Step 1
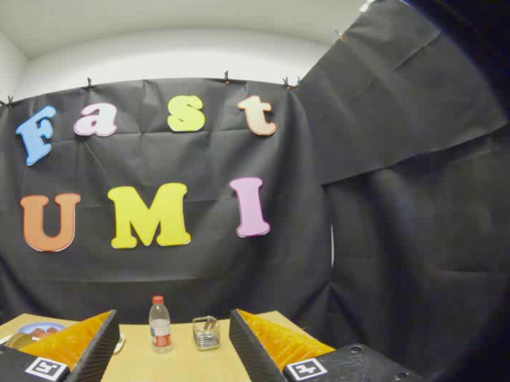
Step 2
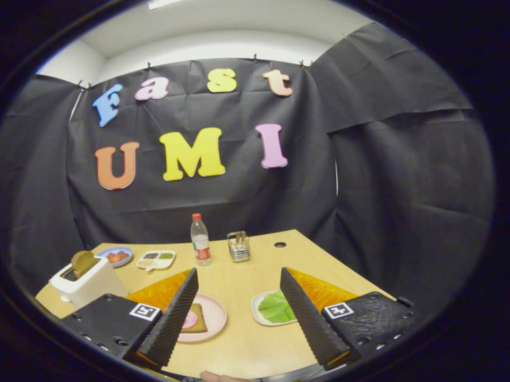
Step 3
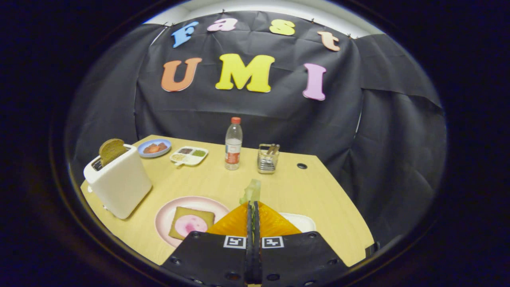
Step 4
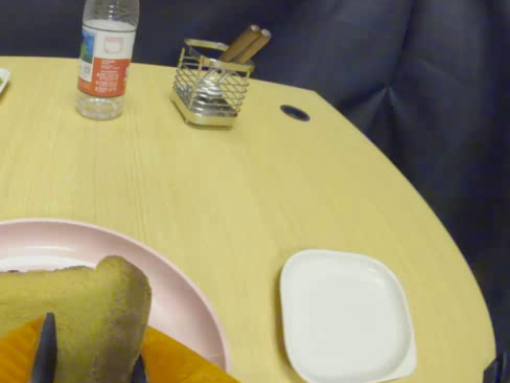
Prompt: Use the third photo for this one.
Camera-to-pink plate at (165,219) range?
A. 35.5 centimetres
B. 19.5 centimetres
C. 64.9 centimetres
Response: B.

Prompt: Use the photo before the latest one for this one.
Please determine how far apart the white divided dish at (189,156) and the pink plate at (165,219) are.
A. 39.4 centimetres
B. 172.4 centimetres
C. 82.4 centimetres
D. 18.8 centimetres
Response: A.

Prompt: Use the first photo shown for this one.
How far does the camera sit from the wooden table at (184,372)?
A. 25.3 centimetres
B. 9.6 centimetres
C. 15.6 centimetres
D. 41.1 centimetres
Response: D.

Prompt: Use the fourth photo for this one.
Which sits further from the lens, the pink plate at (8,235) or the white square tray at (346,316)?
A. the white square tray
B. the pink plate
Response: A.

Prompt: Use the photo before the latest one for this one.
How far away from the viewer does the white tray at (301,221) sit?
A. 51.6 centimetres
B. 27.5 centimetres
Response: B.

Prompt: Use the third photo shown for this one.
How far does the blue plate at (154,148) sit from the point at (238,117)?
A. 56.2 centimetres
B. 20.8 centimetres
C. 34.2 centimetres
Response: A.

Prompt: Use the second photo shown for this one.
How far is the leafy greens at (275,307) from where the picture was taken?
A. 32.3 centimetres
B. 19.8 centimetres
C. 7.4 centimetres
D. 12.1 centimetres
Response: A.

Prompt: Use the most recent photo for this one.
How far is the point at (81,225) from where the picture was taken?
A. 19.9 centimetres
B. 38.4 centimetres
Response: A.

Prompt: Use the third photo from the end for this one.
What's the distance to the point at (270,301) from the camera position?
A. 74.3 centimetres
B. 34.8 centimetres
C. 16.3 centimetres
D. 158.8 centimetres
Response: B.

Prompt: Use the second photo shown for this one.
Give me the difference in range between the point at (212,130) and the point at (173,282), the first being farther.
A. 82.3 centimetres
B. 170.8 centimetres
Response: A.

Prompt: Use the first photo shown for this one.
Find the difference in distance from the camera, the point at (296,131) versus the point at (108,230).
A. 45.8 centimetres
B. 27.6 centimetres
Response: A.

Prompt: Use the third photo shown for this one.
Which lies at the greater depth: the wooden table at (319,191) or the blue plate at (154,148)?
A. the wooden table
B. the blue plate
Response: B.

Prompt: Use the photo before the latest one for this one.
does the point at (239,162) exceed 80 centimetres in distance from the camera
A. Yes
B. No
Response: B.

